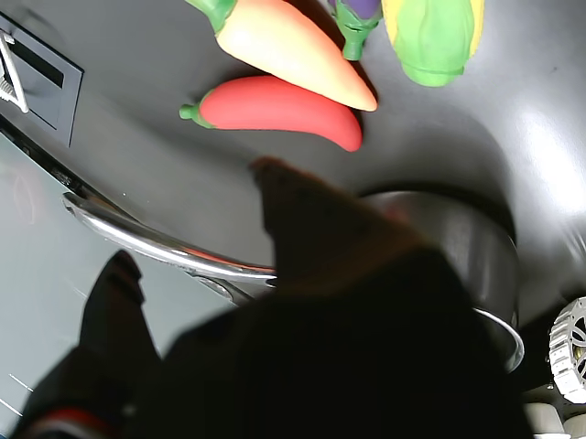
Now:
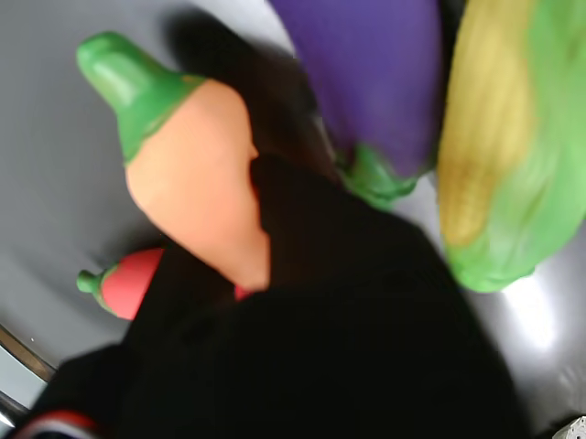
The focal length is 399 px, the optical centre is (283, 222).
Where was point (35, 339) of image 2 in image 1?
[127, 192]
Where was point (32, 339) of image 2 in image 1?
[124, 194]
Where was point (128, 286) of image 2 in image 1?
[220, 100]
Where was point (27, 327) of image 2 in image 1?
[122, 181]
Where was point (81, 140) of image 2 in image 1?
[189, 14]
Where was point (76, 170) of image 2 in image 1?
[184, 33]
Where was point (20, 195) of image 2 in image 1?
[136, 58]
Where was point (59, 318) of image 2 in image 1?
[154, 161]
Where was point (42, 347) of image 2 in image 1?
[133, 199]
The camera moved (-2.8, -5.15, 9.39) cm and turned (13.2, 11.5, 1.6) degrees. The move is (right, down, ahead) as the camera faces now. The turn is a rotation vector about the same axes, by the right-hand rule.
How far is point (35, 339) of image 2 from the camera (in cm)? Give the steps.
Same point in image 1: (127, 192)
Lens distortion: too large to triangulate
Depth by eye ≈ 33.6 cm
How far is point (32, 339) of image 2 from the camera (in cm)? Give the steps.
Same point in image 1: (124, 194)
Lens distortion: too large to triangulate
Depth by eye ≈ 33.9 cm
